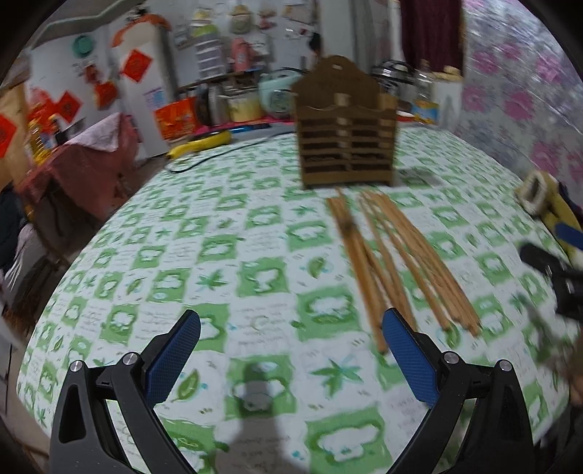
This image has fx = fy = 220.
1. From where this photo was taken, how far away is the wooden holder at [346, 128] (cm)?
25.5 centimetres
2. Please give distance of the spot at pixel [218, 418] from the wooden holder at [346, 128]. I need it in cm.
32.1 centimetres
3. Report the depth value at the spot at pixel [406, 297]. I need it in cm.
15.7 centimetres
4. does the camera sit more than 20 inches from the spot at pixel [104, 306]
No
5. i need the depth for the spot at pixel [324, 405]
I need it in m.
0.105 metres
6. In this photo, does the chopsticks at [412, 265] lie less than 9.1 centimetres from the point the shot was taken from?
No
